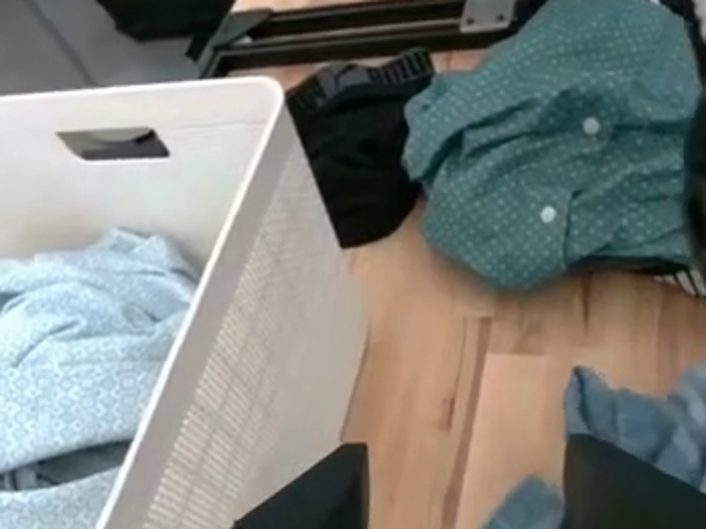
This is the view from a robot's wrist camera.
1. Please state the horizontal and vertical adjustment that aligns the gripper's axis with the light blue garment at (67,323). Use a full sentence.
The in-plane displacement from the gripper axis to the light blue garment at (67,323) amounts to 21.9 centimetres left and 5.9 centimetres down.
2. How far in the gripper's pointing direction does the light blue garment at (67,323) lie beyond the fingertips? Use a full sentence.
In the pointing direction, the distance still to close between the jaws and the light blue garment at (67,323) is 28.1 centimetres.
